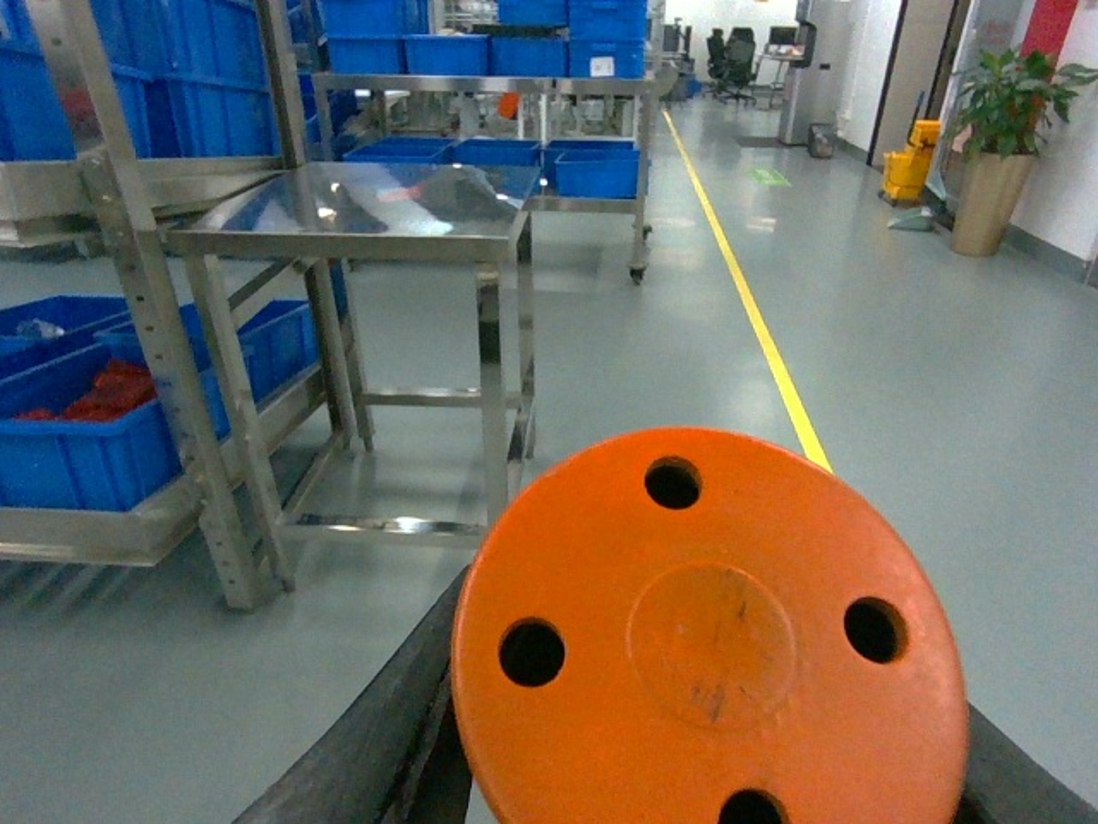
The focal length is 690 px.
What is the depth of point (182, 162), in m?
1.20
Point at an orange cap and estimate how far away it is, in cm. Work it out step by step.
Position in the image: (714, 646)
Endpoints: (453, 625), (949, 625)
Span in the image = 949 − 453 = 496 px
Real span ≈ 4.7 cm
Depth = focal length × real span ÷ span in the image = 690 × 4.7 ÷ 496 = 6.5 cm
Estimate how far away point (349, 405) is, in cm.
191.6
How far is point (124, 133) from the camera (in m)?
0.97
